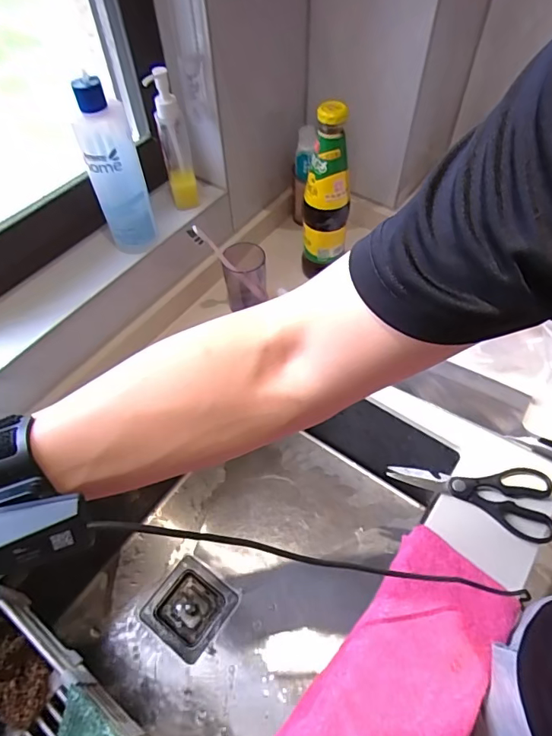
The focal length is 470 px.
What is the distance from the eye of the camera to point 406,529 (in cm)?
79.1

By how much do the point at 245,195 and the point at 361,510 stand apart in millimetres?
748

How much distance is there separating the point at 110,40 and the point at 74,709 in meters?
0.773

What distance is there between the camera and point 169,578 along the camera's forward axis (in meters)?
0.769

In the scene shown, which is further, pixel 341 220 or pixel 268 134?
pixel 268 134

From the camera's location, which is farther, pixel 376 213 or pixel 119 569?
pixel 376 213

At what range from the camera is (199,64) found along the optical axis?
2.013 ft

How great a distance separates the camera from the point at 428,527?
22.23 inches

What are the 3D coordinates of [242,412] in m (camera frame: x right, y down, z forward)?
(-0.020, 0.027, 0.285)

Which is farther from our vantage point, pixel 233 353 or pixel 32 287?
pixel 32 287

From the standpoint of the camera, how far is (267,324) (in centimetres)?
27.8

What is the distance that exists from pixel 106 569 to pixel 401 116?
1077mm

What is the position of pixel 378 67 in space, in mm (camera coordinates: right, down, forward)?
(187, -551, 869)

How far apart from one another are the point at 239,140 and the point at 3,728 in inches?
38.71

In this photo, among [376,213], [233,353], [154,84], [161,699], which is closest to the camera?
[233,353]

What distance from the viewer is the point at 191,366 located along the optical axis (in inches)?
10.77

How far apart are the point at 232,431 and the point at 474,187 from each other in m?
0.184

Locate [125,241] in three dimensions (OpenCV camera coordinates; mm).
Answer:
(-207, -174, 654)

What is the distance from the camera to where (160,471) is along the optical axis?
300mm

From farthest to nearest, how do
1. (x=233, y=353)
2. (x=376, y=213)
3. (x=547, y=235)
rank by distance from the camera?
1. (x=376, y=213)
2. (x=233, y=353)
3. (x=547, y=235)

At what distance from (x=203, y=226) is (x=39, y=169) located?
83.2cm

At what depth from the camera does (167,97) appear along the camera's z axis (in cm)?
61.2

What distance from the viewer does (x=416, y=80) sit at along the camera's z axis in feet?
3.132
